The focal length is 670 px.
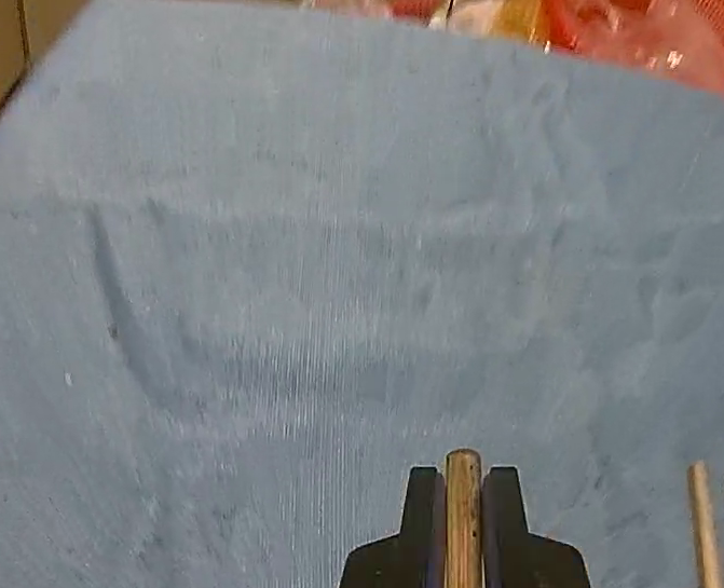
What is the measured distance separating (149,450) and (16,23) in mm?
1538

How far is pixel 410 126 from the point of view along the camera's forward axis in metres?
0.370

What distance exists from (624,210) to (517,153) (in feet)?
0.229

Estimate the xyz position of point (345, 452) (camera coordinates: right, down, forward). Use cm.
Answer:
(-0.7, 5.7, 23.6)

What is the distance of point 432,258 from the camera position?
30.6cm

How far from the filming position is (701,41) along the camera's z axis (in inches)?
23.44

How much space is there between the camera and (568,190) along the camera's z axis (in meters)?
0.356

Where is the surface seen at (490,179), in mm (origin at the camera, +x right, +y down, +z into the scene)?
(68, -62, 349)

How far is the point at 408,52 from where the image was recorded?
1.399 ft

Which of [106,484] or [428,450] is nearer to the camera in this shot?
[106,484]

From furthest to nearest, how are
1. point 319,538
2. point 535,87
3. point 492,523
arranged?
point 535,87 → point 319,538 → point 492,523

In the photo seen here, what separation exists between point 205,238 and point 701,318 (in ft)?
0.807

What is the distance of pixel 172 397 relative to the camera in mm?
240

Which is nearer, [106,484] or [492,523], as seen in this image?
[492,523]

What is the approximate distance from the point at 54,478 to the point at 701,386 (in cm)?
27.7

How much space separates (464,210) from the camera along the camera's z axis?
1.084ft

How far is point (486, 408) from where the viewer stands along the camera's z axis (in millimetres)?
256

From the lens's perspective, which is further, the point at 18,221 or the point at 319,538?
the point at 18,221

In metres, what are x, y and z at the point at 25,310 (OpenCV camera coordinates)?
(-0.142, 0.006, 0.253)

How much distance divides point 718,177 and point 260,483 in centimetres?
35.6

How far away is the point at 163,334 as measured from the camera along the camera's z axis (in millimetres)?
257

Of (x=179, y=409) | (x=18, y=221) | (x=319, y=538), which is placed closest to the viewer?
(x=319, y=538)

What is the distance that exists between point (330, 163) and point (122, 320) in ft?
0.453
